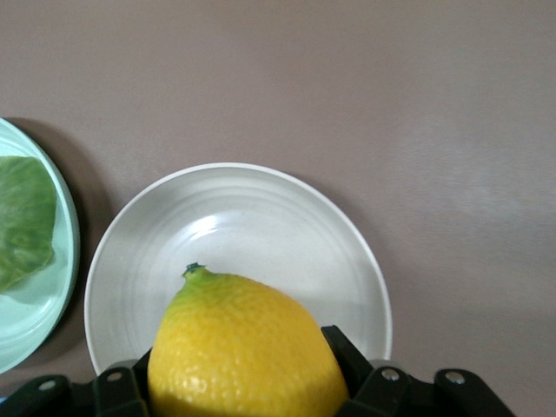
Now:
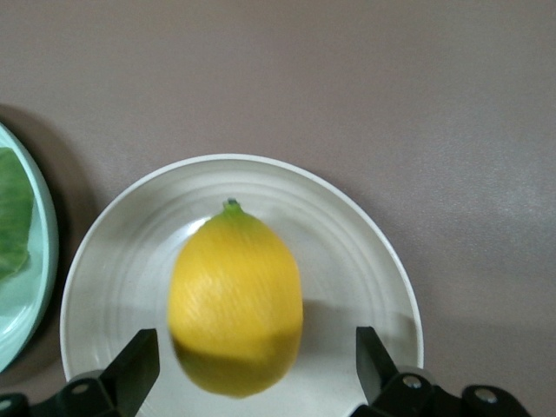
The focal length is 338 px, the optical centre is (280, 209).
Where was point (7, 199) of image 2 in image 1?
[34, 202]
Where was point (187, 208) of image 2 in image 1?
[191, 208]
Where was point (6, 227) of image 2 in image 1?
[34, 227]
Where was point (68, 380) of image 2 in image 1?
[92, 356]
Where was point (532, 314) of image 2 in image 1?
[486, 295]
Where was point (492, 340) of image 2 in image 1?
[452, 319]
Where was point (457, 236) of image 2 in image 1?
[423, 230]
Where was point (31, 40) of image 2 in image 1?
[50, 61]
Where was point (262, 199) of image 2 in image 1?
[256, 200]
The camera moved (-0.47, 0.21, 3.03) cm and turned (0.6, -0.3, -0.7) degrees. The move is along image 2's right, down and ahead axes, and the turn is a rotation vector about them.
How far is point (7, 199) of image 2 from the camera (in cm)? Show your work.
In image 1: (34, 202)
Lens distortion: small
With the camera's turn undone = (34, 202) rotated by (-0.6, 0.3, 0.7) degrees = (37, 203)
Parallax in x = 37 - 7 = 30 px
Pixels from centre = 37 - 280 = -243 px
Depth = (focal length × move right - pixels from centre × move ahead) / parallax = (338 × (-0.47) - (-243) × 3.03) / 30 = (-158.86 - (-736.29)) / 30 = 577.43 / 30 = 19.2 cm
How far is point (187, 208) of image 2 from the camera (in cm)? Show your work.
In image 1: (191, 208)
Lens distortion: small
With the camera's turn undone = (191, 208) rotated by (-0.6, 0.3, 0.7) degrees = (193, 210)
Parallax in x = 193 - 187 = 6 px, too small to triangulate
Depth by eye ≈ 18.5 cm
